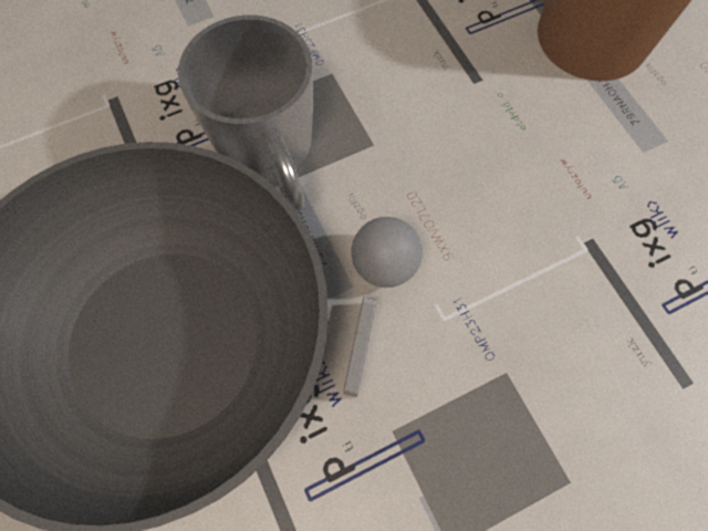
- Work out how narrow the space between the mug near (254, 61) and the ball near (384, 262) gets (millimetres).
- ~35 mm.
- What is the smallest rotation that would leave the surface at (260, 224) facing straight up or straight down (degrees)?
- ~55 degrees.
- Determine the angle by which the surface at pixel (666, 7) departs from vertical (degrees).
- ~3 degrees.
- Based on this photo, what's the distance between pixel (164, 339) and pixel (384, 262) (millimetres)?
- ~139 mm.
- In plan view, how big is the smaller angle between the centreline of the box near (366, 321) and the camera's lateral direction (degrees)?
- ~78 degrees.
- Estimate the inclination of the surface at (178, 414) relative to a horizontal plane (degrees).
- ~0 degrees.
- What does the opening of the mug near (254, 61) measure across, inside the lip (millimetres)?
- ~70 mm.
